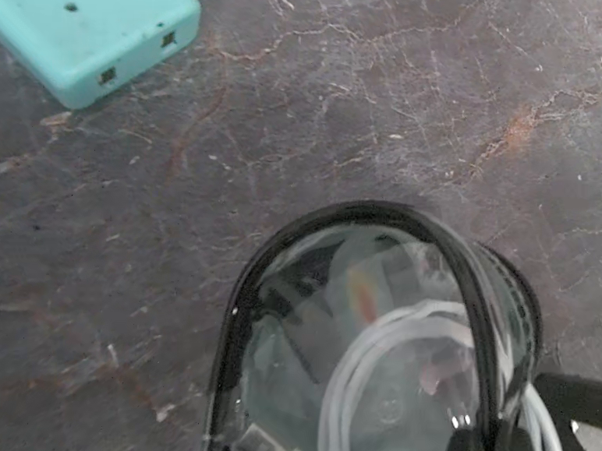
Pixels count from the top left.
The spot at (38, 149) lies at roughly 17.0 centimeters from the camera.
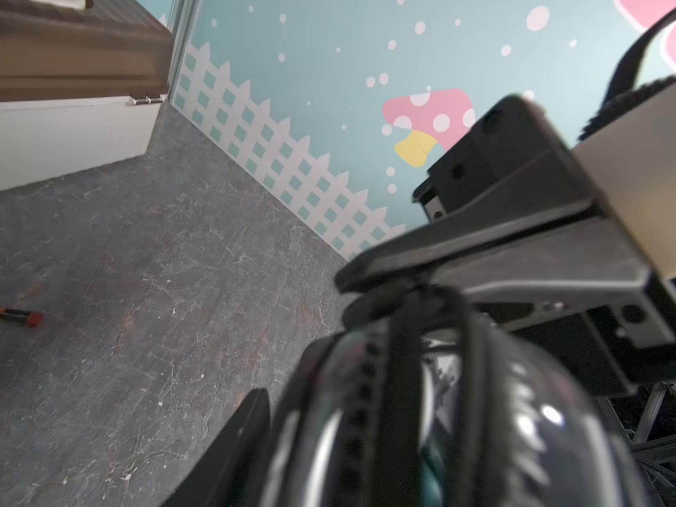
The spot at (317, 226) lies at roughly 75.9 centimeters from the camera.
